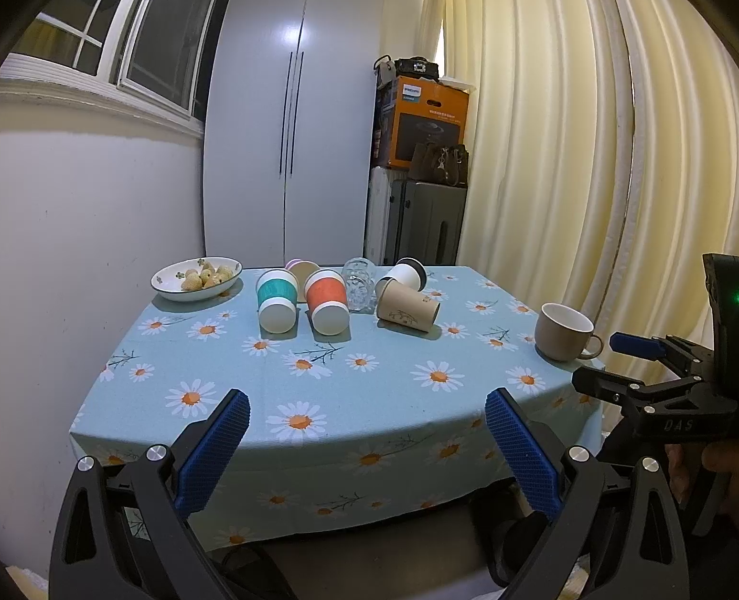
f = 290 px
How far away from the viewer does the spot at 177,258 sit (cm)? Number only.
120.8
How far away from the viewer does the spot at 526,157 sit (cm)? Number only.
106.0
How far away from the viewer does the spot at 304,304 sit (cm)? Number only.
52.3
